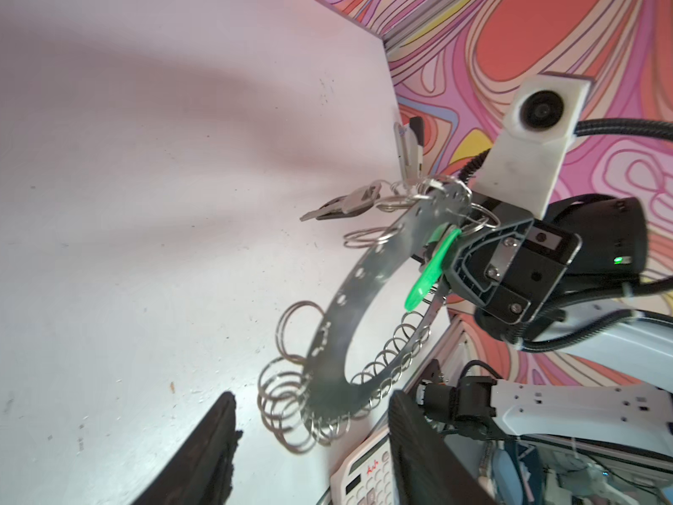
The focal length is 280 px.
is it lined up with the green tag at pixel (x=429, y=270) within 3 cm or not
Answer: No.
How far past the fingertips, in the pointing direction, is the green tag at pixel (x=429, y=270) in centimetres?
Answer: 5.8
